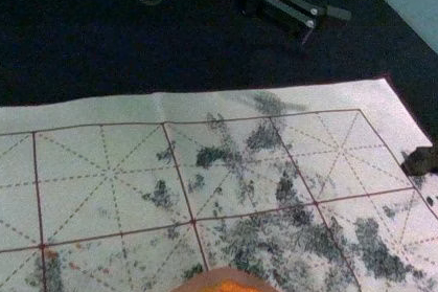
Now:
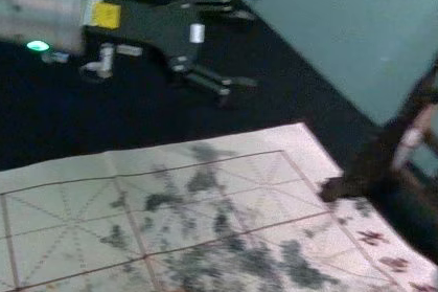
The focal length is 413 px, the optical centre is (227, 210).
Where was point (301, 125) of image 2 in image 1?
[385, 81]
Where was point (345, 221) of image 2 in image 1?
[434, 201]
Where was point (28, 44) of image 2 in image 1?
out of view
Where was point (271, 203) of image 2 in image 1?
[345, 171]
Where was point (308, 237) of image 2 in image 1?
[389, 216]
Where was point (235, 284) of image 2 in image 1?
[299, 265]
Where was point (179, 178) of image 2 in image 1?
[238, 131]
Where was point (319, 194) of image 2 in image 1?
[403, 165]
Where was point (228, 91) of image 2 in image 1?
[313, 24]
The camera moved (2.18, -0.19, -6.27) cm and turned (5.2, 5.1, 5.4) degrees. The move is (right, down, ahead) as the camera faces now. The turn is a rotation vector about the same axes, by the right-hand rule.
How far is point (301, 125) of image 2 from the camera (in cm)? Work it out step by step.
In image 1: (385, 81)
Lens distortion: small
Corrected for the turn = (385, 81) rotated by (-5.2, -5.1, -5.4) degrees = (331, 112)
Disparity in x = 331 - 301 = 30 px
Pixels from centre = 331 - 227 = 104 px
Depth = (focal length * move right - pixels from centre * move ahead) / disparity = (413 * 2.18 - 104 * (-6.27)) / 30 = (900.34 - (-652.08)) / 30 = 1552.42 / 30 = 51.7 cm
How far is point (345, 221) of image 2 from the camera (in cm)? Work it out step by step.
In image 1: (434, 201)
Lens distortion: small
Corrected for the turn = (434, 201) rotated by (-5.2, -5.1, -5.4) degrees = (390, 221)
Disparity in x = 390 - 345 = 45 px
Pixels from centre = 390 - 227 = 163 px
Depth = (focal length * move right - pixels from centre * move ahead) / disparity = (413 * 2.18 - 163 * (-6.27)) / 45 = (900.34 - (-1022.01)) / 45 = 1922.35 / 45 = 42.7 cm
